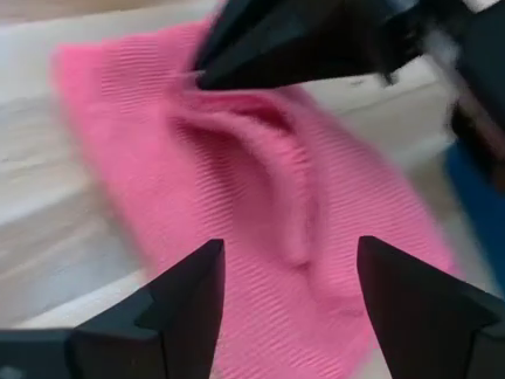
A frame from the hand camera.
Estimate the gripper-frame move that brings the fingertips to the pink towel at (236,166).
It needs 0.7 in to the left, 0.4 in up and 2.1 in forward.
